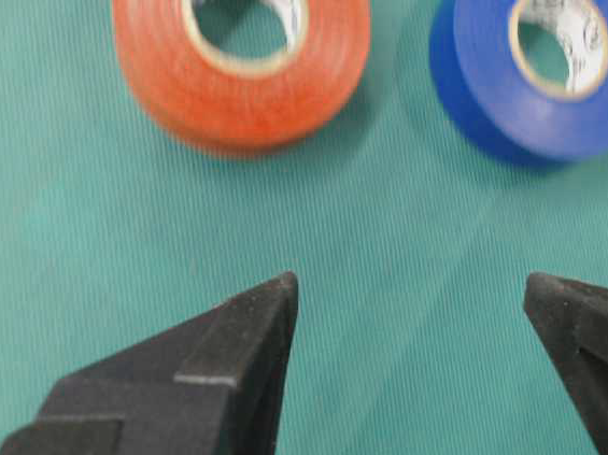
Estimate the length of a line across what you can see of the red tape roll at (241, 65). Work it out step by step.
Real size ≈ 6.7 cm
Opposite edges: (125, 77), (359, 77)
Apparent size = 359 - 125 = 234 px
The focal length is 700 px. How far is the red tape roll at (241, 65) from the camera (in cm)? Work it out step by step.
Depth = focal length × real size / apparent size = 700 × 6.7 / 234 = 20.0 cm
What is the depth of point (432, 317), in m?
0.222
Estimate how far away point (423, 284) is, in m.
0.223
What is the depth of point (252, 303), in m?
0.126
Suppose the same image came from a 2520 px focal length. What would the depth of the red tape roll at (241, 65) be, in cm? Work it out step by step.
Depth = focal length × real size / apparent size = 2520 × 6.7 / 234 = 72.2 cm
